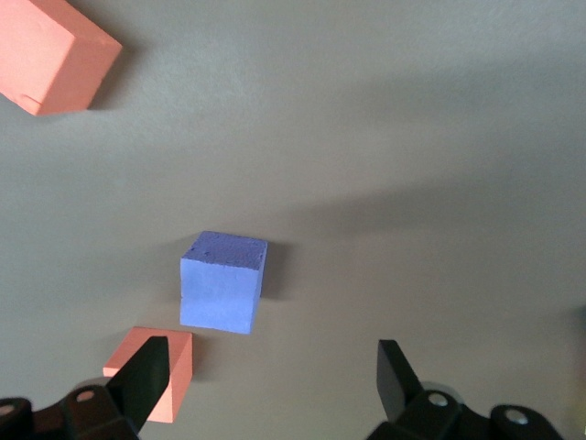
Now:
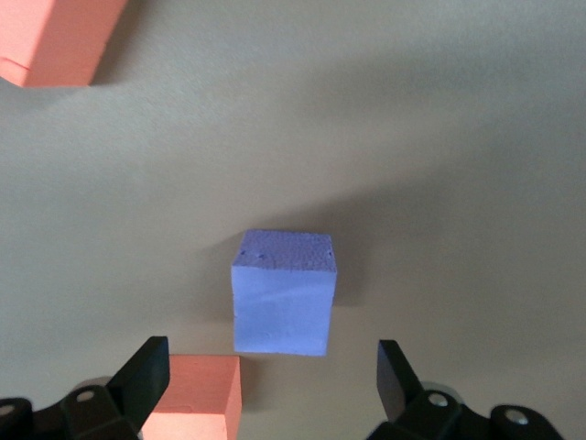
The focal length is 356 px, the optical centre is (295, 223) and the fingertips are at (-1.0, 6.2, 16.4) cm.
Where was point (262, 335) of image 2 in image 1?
[202, 315]
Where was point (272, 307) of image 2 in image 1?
[210, 293]
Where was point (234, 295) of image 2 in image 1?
[182, 281]
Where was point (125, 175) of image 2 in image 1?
[109, 180]
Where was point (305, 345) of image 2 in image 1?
[234, 324]
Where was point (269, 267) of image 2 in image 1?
[208, 261]
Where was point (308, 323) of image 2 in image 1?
[237, 307]
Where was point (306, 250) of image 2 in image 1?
[243, 251]
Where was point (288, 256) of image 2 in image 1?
[227, 254]
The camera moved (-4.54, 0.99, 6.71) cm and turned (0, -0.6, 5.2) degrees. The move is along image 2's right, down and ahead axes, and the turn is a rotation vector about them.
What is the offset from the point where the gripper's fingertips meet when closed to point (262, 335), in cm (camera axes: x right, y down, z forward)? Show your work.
In image 1: (202, 315)
Lens distortion: small
Corrected for the turn = (202, 315) rotated by (0, 0.6, -5.2) degrees = (215, 323)
Disparity in x = 215 - 262 = -47 px
Pixels from centre = 215 - 295 = -80 px
Depth = (focal length * move right - pixels from centre * move ahead) / disparity = (356 * (-4.54) - (-80) * 6.71) / (-47) = (-1616.24 - (-536.8)) / (-47) = -1079.44 / (-47) = 23.0 cm
Right of the camera = (x - centre x) * depth / focal length = (262 - 295) * 23.0 / 356 = -2.1 cm
Down from the camera = (y - centre y) * depth / focal length = (335 - 223) * 23.0 / 356 = 7.2 cm
From the fingertips = (right, down, depth) - fingertips = (-2.1, 7.2, 23.0) - (-1.0, 6.2, 16.4) = (-1.1, 1.0, 6.6) cm
Would the fingertips close on that exact spot? no
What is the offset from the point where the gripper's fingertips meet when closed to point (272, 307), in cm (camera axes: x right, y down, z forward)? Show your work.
In image 1: (210, 293)
Lens distortion: small
Corrected for the turn = (210, 293) rotated by (0, 0.6, -5.2) degrees = (221, 300)
Disparity in x = 221 - 272 = -51 px
Pixels from centre = 221 - 295 = -74 px
Depth = (focal length * move right - pixels from centre * move ahead) / disparity = (356 * (-4.54) - (-74) * 6.71) / (-51) = (-1616.24 - (-496.54)) / (-51) = -1119.7 / (-51) = 22.0 cm
Right of the camera = (x - centre x) * depth / focal length = (272 - 295) * 22.0 / 356 = -1.4 cm
Down from the camera = (y - centre y) * depth / focal length = (307 - 223) * 22.0 / 356 = 5.2 cm
From the fingertips = (right, down, depth) - fingertips = (-1.4, 5.2, 22.0) - (-1.0, 6.2, 16.4) = (-0.4, -1.0, 5.6) cm
Would the fingertips close on that exact spot? no
